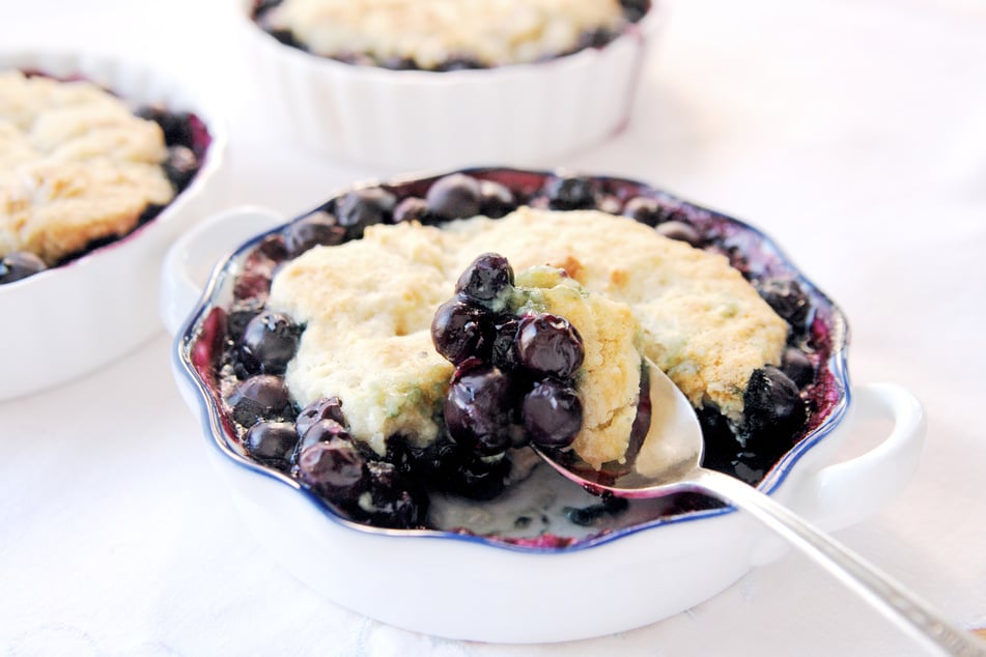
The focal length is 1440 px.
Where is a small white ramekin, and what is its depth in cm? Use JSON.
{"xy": [499, 568], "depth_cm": 24.4}
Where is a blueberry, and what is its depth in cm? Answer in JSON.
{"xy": [480, 408], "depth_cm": 25.4}
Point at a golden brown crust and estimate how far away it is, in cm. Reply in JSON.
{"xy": [588, 245], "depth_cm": 30.7}
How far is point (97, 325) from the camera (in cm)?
32.7
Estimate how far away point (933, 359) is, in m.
0.34
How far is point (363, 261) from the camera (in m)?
0.30
